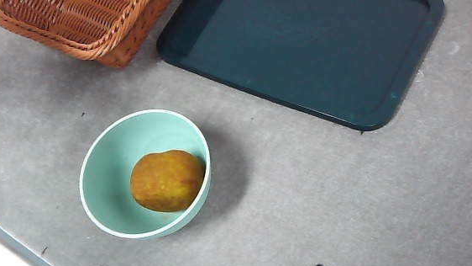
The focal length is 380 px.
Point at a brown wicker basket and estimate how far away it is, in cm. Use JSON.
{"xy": [76, 12], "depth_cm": 48.8}
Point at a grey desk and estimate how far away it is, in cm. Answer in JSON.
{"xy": [312, 214], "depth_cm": 33.2}
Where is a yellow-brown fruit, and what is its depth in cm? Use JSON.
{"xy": [166, 180], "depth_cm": 33.0}
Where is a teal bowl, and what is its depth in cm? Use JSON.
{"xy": [107, 183], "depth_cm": 35.9}
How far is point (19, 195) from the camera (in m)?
0.42
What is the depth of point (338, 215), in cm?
32.6
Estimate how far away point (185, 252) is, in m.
0.35
